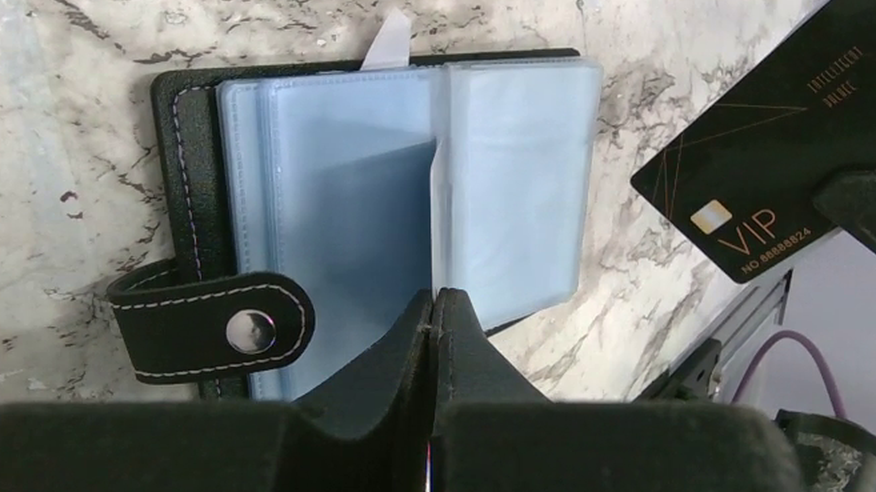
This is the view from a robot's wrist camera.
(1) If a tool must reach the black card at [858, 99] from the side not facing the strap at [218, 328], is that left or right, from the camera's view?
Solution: right
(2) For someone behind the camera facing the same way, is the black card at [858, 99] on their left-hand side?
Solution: no
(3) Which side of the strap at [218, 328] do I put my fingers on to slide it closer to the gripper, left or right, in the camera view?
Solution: left
